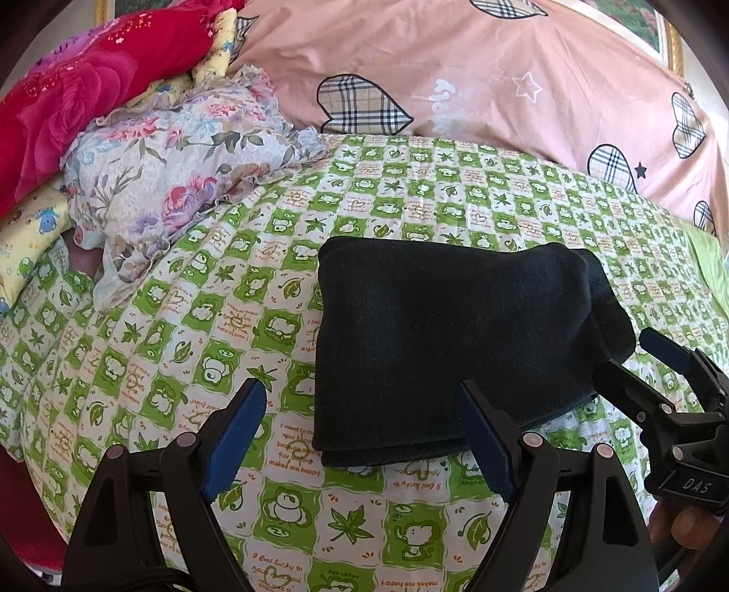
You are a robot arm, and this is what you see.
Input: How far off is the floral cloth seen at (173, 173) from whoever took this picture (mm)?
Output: 297 mm
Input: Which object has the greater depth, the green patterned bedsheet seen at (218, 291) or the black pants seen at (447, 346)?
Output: the green patterned bedsheet
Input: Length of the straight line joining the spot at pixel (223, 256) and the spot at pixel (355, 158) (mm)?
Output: 278 mm
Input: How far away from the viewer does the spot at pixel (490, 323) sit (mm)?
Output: 166 mm
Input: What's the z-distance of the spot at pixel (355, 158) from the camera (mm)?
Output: 429 mm
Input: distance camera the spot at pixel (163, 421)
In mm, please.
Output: 176 mm
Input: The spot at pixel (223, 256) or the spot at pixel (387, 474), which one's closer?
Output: the spot at pixel (387, 474)
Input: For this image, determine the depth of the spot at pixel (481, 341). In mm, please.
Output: 161 mm
